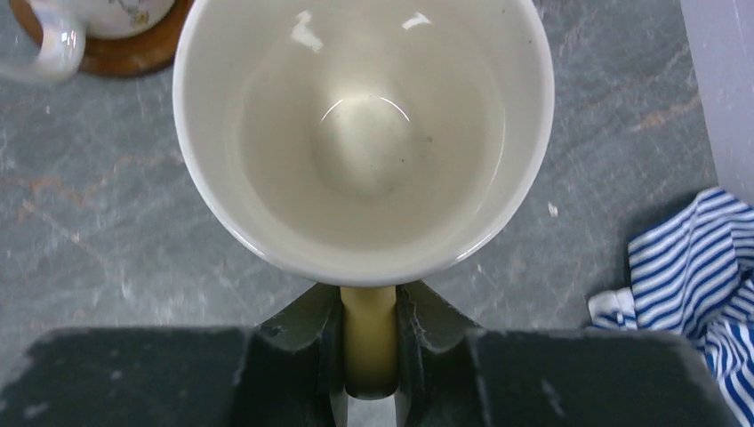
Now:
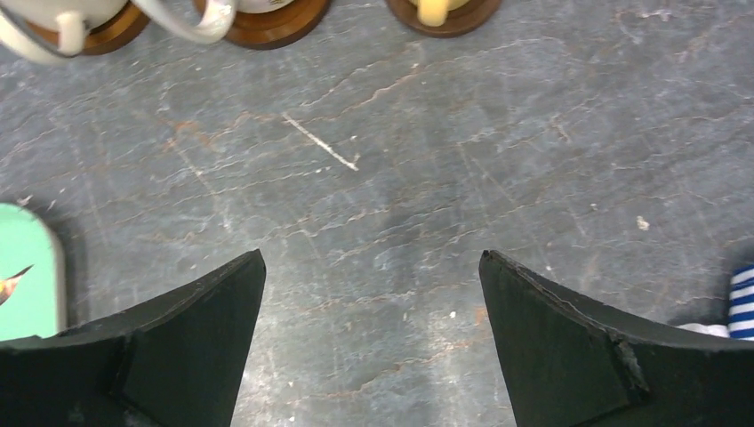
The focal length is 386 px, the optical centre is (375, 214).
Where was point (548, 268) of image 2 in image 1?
[479, 268]
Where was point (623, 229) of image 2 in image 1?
[538, 219]
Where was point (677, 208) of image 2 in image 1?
[578, 191]
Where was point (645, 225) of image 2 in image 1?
[555, 211]
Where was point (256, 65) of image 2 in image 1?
[127, 98]
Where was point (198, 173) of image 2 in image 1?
[75, 238]
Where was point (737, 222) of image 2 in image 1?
[624, 195]
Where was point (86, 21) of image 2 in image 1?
out of view
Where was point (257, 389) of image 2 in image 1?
out of view
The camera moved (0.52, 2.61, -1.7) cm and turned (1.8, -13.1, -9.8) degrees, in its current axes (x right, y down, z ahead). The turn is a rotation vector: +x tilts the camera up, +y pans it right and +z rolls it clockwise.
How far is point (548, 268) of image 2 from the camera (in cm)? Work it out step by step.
Match in image 1: (479, 268)
Lens distortion: small
Without the rotation = (479, 268) rotated by (-1.8, 13.1, 9.8) degrees = (569, 313)
Parallax in y = 313 - 268 = 45 px
Pixels from centre = 313 - 214 = 99 px
Depth = (focal length · move down - pixels from centre · move ahead) / parallax = (386 · 2.61 - 99 · (-1.7)) / 45 = (1007.46 - (-168.3)) / 45 = 1175.76 / 45 = 26.1 cm
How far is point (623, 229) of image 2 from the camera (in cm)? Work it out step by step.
Match in image 1: (538, 219)
Lens distortion: small
Without the rotation = (538, 219) rotated by (-1.8, 13.1, 9.8) degrees = (650, 272)
Parallax in y = 272 - 229 = 43 px
Pixels from centre = 272 - 214 = 58 px
Depth = (focal length · move down - pixels from centre · move ahead) / parallax = (386 · 2.61 - 58 · (-1.7)) / 43 = (1007.46 - (-98.6)) / 43 = 1106.06 / 43 = 25.7 cm
